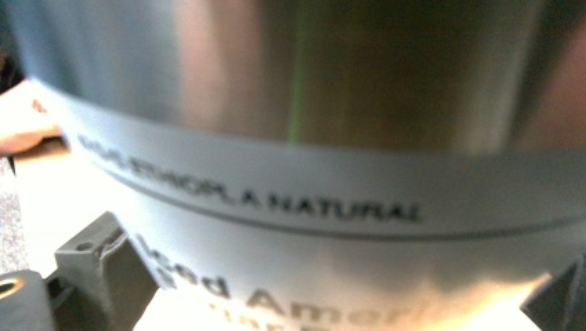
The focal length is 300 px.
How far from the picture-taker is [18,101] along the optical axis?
0.297 metres

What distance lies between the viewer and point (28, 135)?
30.2 cm

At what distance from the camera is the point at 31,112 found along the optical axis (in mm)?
298

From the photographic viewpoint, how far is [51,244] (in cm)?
24.6
